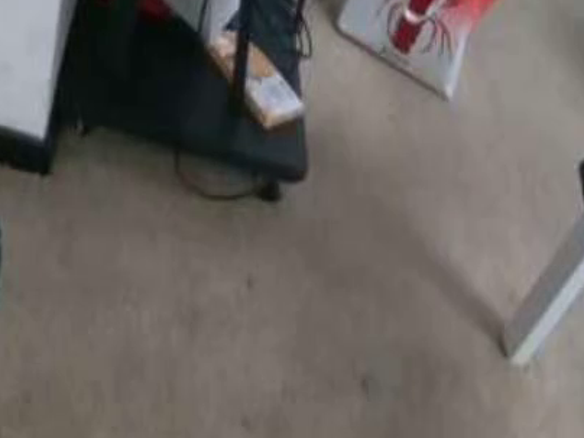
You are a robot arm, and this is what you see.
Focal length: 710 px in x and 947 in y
foreground pick, pixel 464,353 vs pixel 312,96	pixel 464,353
closer: pixel 265,55 or pixel 524,211	pixel 265,55
true distance pixel 312,96 to pixel 516,232 (meters)	0.44
pixel 518,295 distance from lens (meters)	1.31
pixel 250,55 camera range (meters)	1.23
